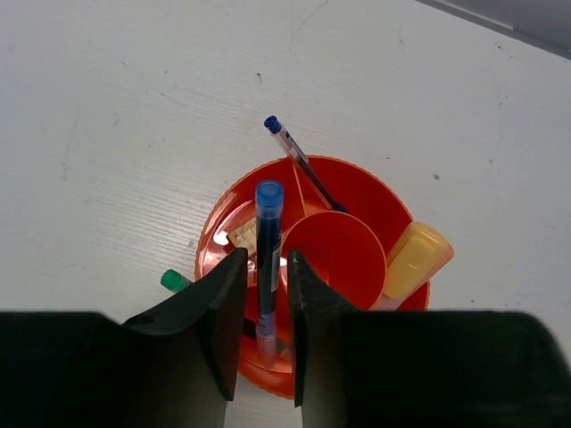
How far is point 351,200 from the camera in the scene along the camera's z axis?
0.26m

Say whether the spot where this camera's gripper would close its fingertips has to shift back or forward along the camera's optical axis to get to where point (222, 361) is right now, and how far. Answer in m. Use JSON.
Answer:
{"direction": "back", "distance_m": 0.044}

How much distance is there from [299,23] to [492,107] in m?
0.24

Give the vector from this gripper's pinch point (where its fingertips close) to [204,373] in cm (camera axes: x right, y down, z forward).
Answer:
(-1.2, 2.0, -6.6)

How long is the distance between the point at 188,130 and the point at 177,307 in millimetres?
261

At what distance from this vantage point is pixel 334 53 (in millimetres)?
370

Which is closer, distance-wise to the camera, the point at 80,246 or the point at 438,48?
the point at 80,246

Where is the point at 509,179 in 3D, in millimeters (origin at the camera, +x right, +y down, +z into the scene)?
(251, -41, 376)

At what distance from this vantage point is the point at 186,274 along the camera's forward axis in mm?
288

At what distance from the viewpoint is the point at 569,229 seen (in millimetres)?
376

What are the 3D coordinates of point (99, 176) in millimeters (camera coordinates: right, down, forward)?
(-151, -34, 293)

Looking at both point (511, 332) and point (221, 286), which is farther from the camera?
point (221, 286)

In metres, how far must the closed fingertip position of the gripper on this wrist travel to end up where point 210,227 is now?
0.07

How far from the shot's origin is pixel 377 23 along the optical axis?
39.1 centimetres

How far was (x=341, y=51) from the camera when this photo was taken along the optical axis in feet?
1.22

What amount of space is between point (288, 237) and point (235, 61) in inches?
9.03

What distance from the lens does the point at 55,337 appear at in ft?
0.11

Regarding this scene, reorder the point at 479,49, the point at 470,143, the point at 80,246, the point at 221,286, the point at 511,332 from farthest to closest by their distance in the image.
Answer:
the point at 479,49 → the point at 470,143 → the point at 80,246 → the point at 221,286 → the point at 511,332

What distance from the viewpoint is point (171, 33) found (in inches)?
13.33

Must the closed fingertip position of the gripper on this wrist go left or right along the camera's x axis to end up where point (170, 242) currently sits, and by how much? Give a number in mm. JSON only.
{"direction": "left", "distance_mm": 84}

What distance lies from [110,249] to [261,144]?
160mm

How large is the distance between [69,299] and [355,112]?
308 millimetres

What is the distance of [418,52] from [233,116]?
0.755ft

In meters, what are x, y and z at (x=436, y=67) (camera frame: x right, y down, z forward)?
(0.179, -0.170, 0.393)

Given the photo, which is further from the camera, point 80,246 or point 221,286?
point 80,246

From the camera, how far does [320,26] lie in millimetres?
375

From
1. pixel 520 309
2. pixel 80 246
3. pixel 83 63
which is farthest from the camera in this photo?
pixel 520 309
